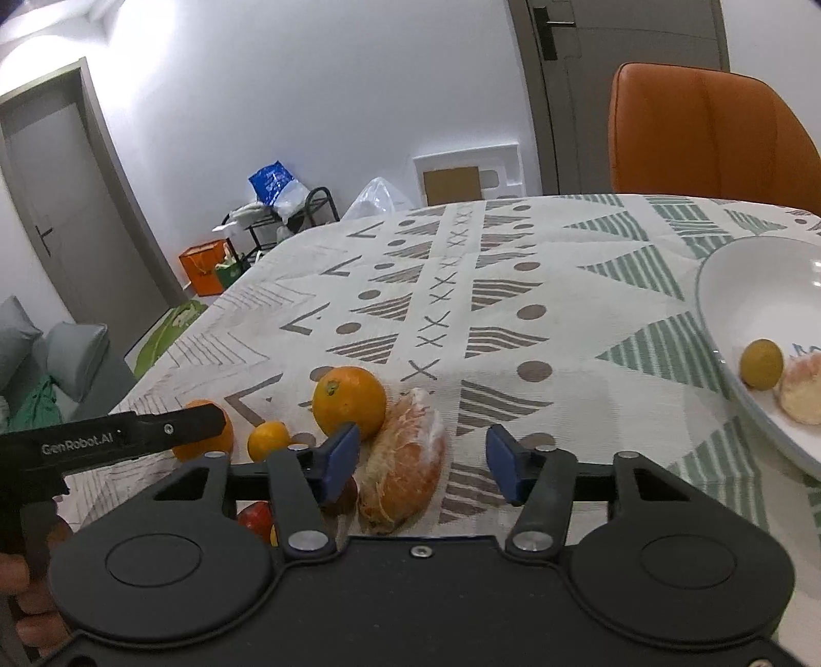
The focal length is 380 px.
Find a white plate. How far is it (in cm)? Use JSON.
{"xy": [737, 290], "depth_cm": 17.5}
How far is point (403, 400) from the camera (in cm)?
19.5
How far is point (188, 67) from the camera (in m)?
1.396
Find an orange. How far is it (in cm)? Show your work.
Pixel: (346, 394)
Edges: (313, 398), (386, 405)
Apparent size = √((386 − 313)² + (405 − 398)²) = 73 px
True size ≈ 3.7 cm
Distance = focal length × true size ÷ apparent size = 380 × 3.7 ÷ 73 = 19.3 cm
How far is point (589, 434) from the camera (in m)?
0.162
